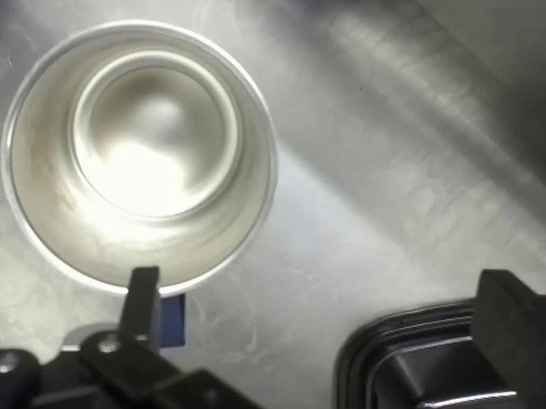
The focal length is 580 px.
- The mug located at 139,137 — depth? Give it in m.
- 0.266 metres.
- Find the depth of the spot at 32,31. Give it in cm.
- 25.5 centimetres.
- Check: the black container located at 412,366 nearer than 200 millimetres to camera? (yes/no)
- No.
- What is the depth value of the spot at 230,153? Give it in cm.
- 26.9 centimetres.
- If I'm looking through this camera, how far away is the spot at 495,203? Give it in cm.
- 30.2 centimetres.
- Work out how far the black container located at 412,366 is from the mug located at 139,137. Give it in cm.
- 17.6 centimetres.
